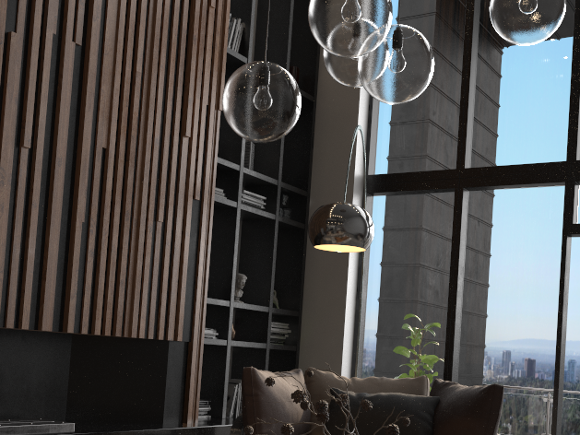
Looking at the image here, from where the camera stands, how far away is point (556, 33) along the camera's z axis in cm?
632

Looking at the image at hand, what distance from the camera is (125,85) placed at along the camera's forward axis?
4967 mm

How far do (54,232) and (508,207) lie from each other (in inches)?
137

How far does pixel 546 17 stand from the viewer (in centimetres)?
258

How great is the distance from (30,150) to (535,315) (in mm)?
3748

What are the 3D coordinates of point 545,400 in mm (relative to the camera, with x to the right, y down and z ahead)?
(1887, 1346, 5813)

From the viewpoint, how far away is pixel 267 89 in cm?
239

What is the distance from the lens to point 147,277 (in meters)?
5.04

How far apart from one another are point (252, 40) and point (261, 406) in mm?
3188

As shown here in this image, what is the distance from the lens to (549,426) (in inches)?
227

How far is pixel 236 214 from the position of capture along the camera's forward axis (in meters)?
6.10

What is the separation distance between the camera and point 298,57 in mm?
7246

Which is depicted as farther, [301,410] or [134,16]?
[134,16]

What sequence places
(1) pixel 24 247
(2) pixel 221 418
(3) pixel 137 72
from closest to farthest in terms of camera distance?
(1) pixel 24 247, (3) pixel 137 72, (2) pixel 221 418

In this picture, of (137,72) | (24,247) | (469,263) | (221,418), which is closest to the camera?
(24,247)

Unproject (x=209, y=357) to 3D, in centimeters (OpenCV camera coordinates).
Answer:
(-61, 105, 601)

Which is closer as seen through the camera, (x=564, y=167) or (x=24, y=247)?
(x=24, y=247)

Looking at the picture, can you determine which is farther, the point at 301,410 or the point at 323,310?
the point at 323,310

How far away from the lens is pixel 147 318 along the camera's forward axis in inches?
199

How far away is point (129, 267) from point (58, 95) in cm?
107

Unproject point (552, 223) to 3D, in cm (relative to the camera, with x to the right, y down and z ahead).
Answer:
(196, 5, 604)

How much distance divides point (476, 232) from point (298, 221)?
151 cm

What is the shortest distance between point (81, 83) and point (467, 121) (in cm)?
313
